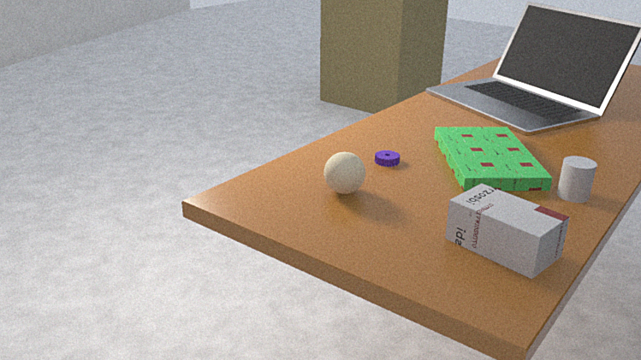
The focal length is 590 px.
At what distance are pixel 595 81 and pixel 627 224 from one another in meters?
1.006

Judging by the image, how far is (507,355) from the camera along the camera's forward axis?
24.51 inches

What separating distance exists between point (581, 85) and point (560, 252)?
683mm

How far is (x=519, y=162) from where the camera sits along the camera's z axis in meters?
0.989

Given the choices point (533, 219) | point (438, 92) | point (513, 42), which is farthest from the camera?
point (513, 42)

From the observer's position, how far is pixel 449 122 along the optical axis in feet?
4.051

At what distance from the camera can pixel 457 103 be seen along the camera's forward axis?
1.327 meters

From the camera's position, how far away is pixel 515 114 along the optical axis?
125.2 centimetres

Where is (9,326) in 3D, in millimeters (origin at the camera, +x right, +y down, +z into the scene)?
(-810, 382, 1576)

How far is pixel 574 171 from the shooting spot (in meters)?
0.891

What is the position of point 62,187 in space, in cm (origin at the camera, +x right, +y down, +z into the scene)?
(-99.2, 3.0, 231.7)

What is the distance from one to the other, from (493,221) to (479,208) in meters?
0.029

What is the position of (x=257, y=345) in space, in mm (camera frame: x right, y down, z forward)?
(-160, 421, 1504)

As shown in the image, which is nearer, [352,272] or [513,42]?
[352,272]

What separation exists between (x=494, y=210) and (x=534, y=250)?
0.248 feet

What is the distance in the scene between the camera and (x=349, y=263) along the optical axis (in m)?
0.752

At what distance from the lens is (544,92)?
54.36 inches

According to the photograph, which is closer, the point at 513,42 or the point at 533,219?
the point at 533,219

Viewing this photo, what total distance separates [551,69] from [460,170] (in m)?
0.581

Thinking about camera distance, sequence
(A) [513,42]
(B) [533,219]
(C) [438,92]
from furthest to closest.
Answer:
(A) [513,42], (C) [438,92], (B) [533,219]

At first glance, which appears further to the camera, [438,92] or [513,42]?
[513,42]

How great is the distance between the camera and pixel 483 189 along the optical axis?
811mm

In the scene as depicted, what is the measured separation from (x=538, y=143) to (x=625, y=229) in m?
1.141
